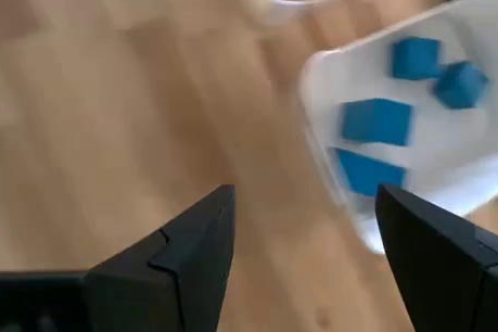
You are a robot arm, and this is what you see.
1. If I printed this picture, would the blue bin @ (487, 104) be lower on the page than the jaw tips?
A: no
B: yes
A
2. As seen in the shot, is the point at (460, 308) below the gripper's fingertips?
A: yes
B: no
A
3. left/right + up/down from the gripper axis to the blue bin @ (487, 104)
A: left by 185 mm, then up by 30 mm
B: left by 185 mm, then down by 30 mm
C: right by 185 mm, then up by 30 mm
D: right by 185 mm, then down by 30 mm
D
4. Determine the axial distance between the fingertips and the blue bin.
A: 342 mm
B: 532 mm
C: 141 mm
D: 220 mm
D
